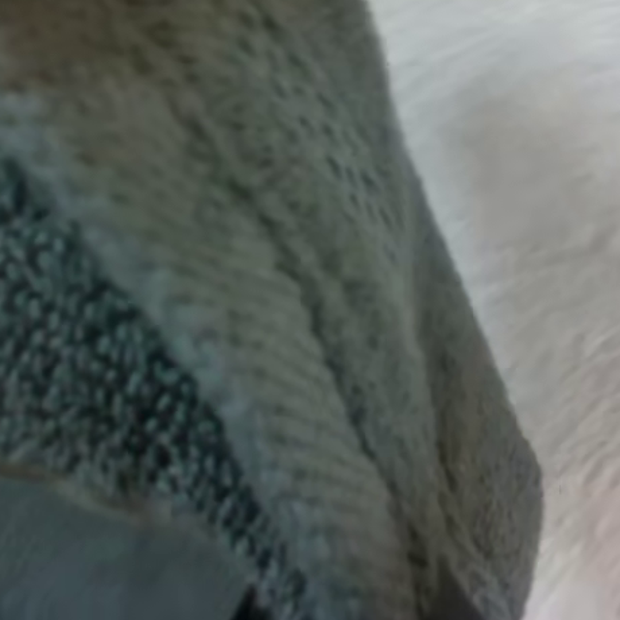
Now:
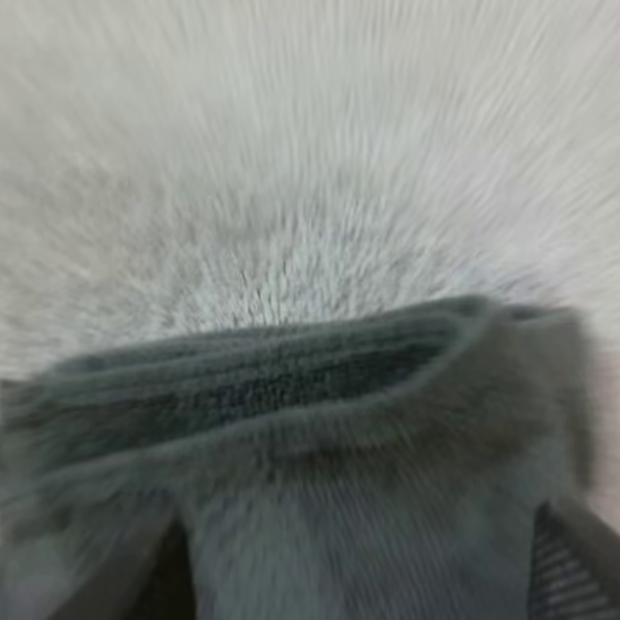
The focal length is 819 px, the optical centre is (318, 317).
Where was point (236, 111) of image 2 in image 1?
out of view
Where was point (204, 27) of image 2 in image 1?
out of view
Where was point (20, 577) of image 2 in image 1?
out of view
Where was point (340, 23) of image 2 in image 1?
out of view
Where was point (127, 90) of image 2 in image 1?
out of view
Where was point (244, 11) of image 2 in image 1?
out of view
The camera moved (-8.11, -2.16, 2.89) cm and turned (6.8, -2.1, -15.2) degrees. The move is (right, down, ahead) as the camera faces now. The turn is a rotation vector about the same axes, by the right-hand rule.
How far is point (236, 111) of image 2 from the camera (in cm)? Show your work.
Match in image 1: out of view, so can't triangulate
Depth by eye ≈ 14.6 cm
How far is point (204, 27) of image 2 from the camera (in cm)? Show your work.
Match in image 1: out of view, so can't triangulate
Depth by eye ≈ 14.2 cm
